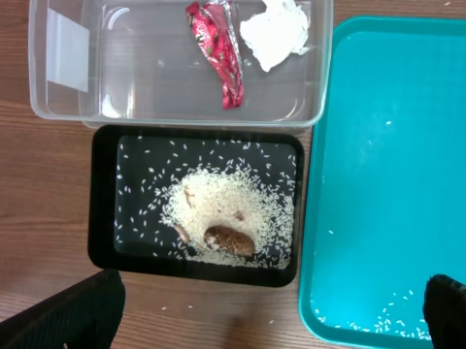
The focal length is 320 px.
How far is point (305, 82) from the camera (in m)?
0.40
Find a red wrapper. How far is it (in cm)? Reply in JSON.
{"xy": [218, 48], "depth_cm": 39.0}
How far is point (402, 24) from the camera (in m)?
0.38
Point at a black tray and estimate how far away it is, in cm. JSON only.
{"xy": [107, 203], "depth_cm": 42.0}
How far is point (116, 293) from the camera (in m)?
0.09
